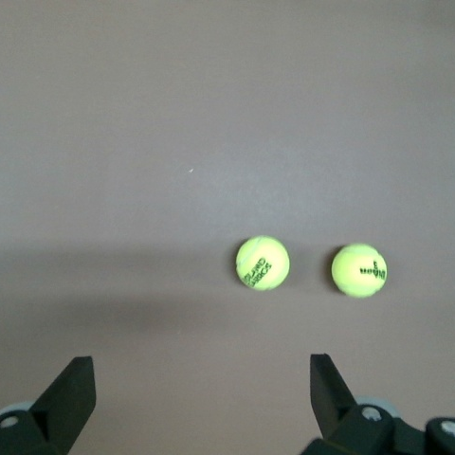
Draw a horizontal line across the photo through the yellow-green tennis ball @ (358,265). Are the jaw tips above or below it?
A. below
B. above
A. below
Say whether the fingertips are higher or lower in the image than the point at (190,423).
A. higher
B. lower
A. higher
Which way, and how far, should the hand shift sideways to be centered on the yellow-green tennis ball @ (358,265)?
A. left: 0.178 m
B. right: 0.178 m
B. right: 0.178 m
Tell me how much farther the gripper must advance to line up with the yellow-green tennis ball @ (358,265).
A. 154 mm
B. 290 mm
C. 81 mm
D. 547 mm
B. 290 mm
